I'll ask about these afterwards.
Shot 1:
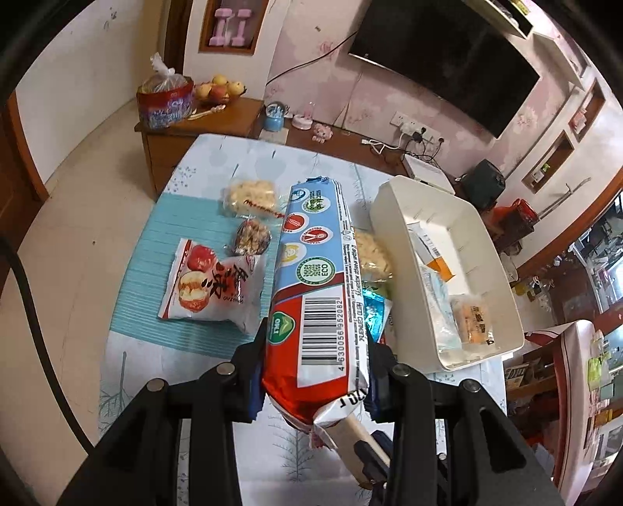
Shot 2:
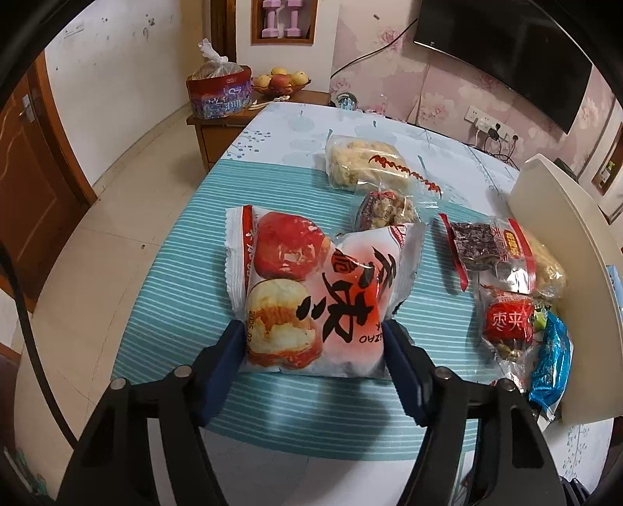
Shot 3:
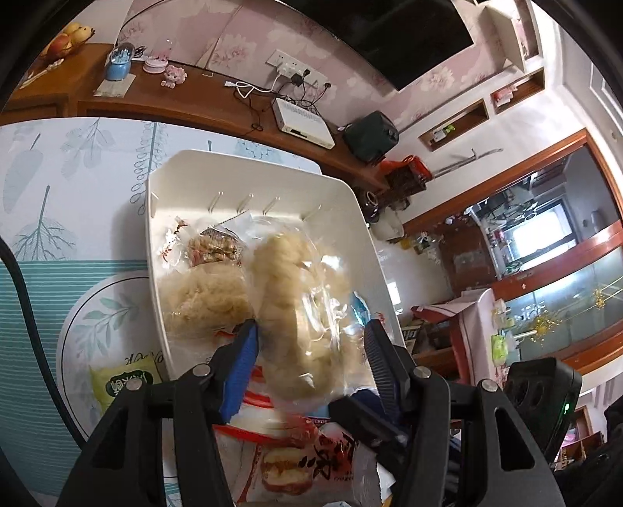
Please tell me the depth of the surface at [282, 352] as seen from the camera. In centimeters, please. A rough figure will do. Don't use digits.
nine centimetres
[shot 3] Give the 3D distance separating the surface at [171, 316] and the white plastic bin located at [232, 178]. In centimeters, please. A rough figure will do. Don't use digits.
fourteen centimetres
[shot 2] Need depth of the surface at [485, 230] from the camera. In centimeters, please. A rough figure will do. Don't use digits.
sixteen centimetres
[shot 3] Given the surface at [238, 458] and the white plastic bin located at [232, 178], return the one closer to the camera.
the surface at [238, 458]
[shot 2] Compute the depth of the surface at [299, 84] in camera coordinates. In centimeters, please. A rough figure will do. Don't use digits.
seventy-six centimetres
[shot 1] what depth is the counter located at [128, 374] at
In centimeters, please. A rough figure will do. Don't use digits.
twenty centimetres
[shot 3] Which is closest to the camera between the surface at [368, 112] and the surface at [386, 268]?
the surface at [368, 112]
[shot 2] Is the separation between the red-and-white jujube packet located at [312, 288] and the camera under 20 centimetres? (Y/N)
Y
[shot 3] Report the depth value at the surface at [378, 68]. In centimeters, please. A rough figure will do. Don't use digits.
ninety-one centimetres
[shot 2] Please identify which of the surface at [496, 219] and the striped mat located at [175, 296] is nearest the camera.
the striped mat located at [175, 296]
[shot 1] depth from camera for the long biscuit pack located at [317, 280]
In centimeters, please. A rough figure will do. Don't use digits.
eleven centimetres
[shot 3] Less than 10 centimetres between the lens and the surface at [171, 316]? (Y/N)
N
